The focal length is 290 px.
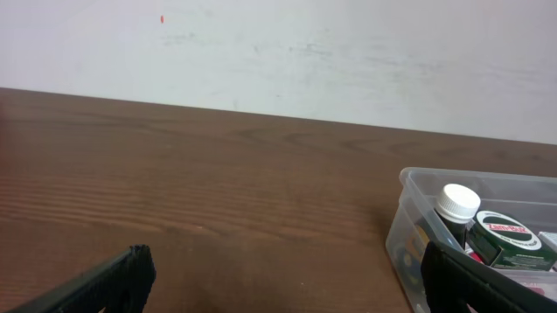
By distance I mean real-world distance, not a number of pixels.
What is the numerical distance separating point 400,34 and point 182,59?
41.3 centimetres

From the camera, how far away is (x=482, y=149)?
598 mm

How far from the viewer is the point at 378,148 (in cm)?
54.4

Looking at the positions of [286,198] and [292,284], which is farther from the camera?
[286,198]

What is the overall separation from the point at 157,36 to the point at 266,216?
1.306ft

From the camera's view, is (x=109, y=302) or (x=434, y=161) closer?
(x=109, y=302)

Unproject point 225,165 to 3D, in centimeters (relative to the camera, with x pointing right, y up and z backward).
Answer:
(-8.1, -1.4, -43.3)

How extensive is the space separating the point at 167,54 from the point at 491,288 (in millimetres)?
586

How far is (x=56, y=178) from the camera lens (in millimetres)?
364

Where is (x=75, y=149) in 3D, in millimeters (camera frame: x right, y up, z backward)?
(-303, 10, -423)

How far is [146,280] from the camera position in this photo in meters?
0.092

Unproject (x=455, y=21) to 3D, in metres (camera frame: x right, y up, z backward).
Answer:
(0.323, 0.247, -0.512)

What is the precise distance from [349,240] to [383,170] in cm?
18.9

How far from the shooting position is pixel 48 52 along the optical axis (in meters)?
0.535

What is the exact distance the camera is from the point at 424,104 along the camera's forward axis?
1.965 ft

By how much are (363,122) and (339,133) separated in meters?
0.081

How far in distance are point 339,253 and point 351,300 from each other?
0.183ft

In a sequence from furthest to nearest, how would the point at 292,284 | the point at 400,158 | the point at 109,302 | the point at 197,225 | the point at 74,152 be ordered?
the point at 400,158, the point at 74,152, the point at 197,225, the point at 292,284, the point at 109,302

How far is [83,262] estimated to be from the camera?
268 mm

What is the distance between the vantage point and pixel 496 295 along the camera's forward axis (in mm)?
62

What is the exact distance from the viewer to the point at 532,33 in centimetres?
52.5

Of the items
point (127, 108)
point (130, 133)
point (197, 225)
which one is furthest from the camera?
point (127, 108)

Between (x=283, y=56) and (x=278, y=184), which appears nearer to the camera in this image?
(x=278, y=184)
